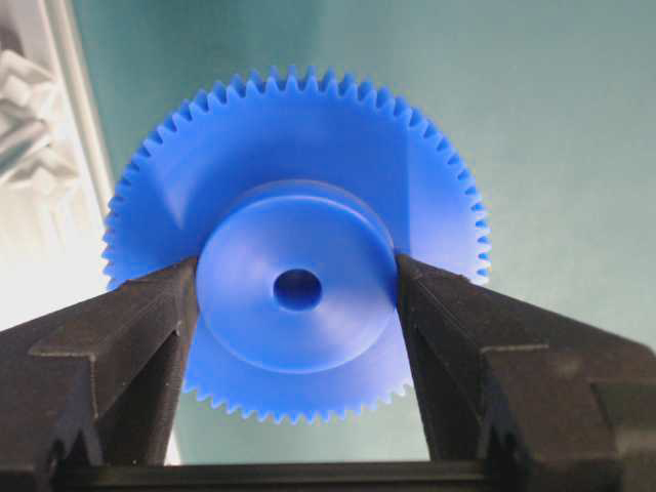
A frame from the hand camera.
**Question:** So how far away from us is pixel (580, 401) in this picture? Use cm.
**Answer:** About 9 centimeters.

**Question:** So how far away from us is the small gear at (298, 278) in this picture? Use cm.
**Answer:** About 17 centimeters.

**Question:** So how far away from us is pixel (341, 264) in this picture? Use cm.
**Answer:** About 16 centimeters.

**Question:** So how far away from us is pixel (539, 180) in this picture? Use cm.
**Answer:** About 29 centimeters.

**Question:** So how far away from us is pixel (615, 376) in this picture? Use cm.
**Answer:** About 9 centimeters.

**Question:** So how far away from us is pixel (157, 226) in this picture? Use cm.
**Answer:** About 17 centimeters.

**Question:** Camera distance of pixel (101, 98)? Use cm.
**Answer:** About 27 centimeters.

**Question:** What depth does the camera see pixel (339, 304) at? Use cm.
**Answer:** About 16 centimeters.

